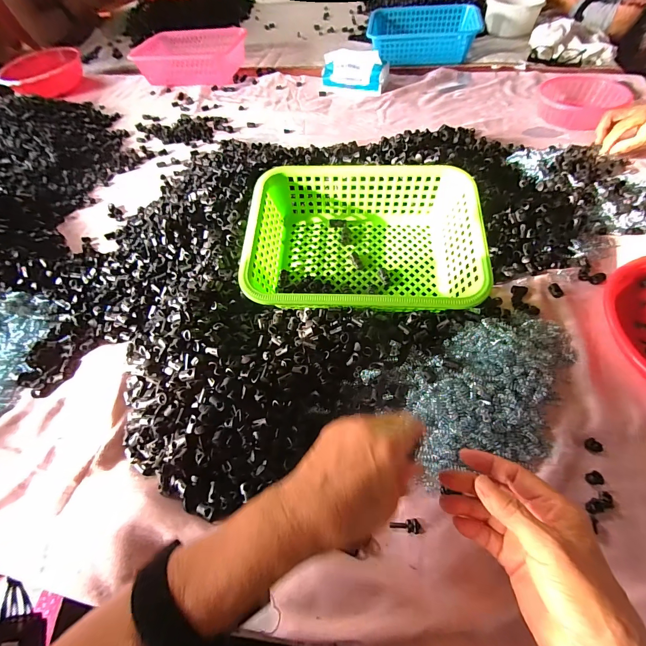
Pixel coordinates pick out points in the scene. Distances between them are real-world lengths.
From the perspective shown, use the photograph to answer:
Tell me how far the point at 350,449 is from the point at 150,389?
0.898 ft

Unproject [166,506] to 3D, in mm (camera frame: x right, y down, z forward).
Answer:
(-159, 186, 325)

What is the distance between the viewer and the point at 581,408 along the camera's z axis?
0.362m

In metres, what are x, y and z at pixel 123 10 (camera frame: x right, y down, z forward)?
(-0.805, -1.262, 1.293)

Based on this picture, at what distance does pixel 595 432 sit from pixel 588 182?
43.1cm

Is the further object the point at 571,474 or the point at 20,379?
the point at 20,379

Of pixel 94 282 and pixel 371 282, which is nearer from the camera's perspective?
pixel 371 282

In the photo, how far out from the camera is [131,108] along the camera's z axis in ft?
2.978

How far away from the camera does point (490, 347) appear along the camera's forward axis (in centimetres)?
38.9

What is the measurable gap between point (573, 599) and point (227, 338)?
1.254 feet

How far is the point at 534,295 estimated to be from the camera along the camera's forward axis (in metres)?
0.455

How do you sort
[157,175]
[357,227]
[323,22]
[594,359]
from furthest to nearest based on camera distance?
[323,22] > [157,175] > [357,227] > [594,359]

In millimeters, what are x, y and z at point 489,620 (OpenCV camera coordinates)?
(138, 246, 265)

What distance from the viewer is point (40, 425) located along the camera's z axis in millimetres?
405

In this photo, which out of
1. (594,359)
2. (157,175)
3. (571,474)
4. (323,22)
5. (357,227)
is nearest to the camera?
(571,474)

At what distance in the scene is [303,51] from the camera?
103.2 centimetres

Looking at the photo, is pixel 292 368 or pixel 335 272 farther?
pixel 335 272

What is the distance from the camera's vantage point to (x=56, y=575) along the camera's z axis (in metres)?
0.309

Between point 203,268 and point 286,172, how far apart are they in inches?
7.31

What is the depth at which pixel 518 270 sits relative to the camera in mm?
482

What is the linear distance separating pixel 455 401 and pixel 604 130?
62.9cm

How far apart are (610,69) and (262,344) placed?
118.8 cm

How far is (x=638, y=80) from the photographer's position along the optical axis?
0.771 metres
